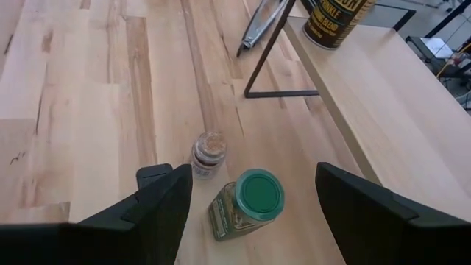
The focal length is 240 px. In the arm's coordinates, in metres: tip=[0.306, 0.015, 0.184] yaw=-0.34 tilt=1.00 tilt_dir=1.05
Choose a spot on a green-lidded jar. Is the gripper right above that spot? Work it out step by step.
Green-lidded jar: at (246, 206)
Going straight down, the gripper lands at: (195, 249)
Offset right in the picture ≈ 0.023 m
Offset up in the picture ≈ 0.014 m
Picture right, in the arm's axes = (cos(yaw), sin(yaw)) = (cos(-0.34), sin(-0.34)) = (0.943, -0.333)
Picture up, in the arm's axes = (-sin(yaw), cos(yaw)) = (0.333, 0.943)
Move = offset right * picture right + offset up * picture up = 0.023 * (0.943, -0.333) + 0.014 * (0.333, 0.943) = (0.026, 0.006) m
New position = tip + move = (0.306, 0.015) + (0.026, 0.006) = (0.332, 0.021) m
Distance to move = sqrt(0.026^2 + 0.006^2) = 0.027 m
Lined up (within 0.02 m)? 0.027 >= 0.02, so no
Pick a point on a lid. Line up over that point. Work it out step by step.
Lid: at (259, 188)
Going straight down, the gripper lands at: (195, 249)
Offset right in the picture ≈ 0.034 m
Offset up in the picture ≈ 0.030 m
Picture right, in the arm's axes = (cos(yaw), sin(yaw)) = (cos(-0.34), sin(-0.34)) = (0.943, -0.333)
Picture up, in the arm's axes = (-sin(yaw), cos(yaw)) = (0.333, 0.943)
Move = offset right * picture right + offset up * picture up = 0.034 * (0.943, -0.333) + 0.030 * (0.333, 0.943) = (0.042, 0.017) m
New position = tip + move = (0.306, 0.015) + (0.042, 0.017) = (0.348, 0.032) m
Distance to move = sqrt(0.042^2 + 0.017^2) = 0.045 m
Lined up before the move (within 0.02 m)? 0.045 >= 0.02, so no
